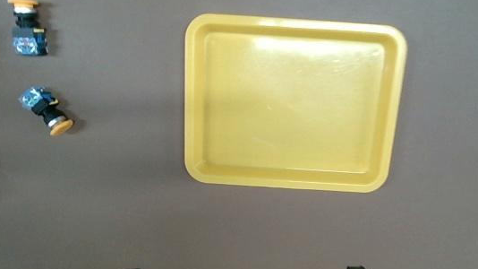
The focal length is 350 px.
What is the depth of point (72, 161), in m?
0.60
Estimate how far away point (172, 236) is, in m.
0.63
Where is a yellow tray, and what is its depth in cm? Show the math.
Pixel: (293, 177)
Endpoints: (184, 96), (398, 110)
Span in pixels = sqrt((398 - 184)**2 + (110 - 96)**2) = 214 px
Physical span ~ 33.3 cm
Distance from the camera = focal length * physical span / span in pixels = 350 * 33.3 / 214 = 54.5 cm
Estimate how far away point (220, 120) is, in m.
0.57
